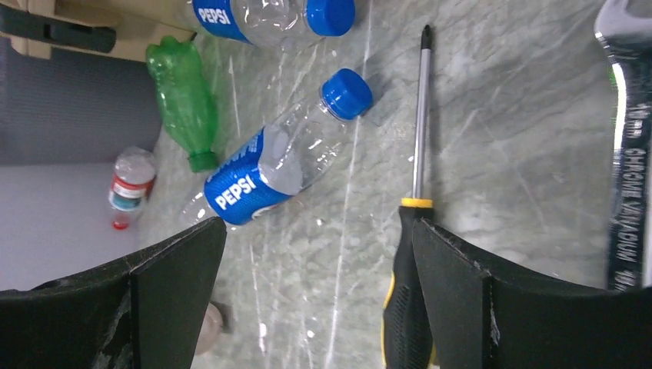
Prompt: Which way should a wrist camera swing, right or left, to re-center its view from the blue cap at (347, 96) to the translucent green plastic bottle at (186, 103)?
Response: left

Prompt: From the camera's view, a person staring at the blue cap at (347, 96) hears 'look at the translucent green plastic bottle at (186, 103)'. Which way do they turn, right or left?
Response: left

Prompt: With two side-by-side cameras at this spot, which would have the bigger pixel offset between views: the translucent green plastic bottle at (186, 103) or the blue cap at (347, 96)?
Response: the blue cap

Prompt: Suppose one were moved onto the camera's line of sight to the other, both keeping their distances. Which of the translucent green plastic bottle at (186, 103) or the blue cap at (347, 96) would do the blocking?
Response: the blue cap

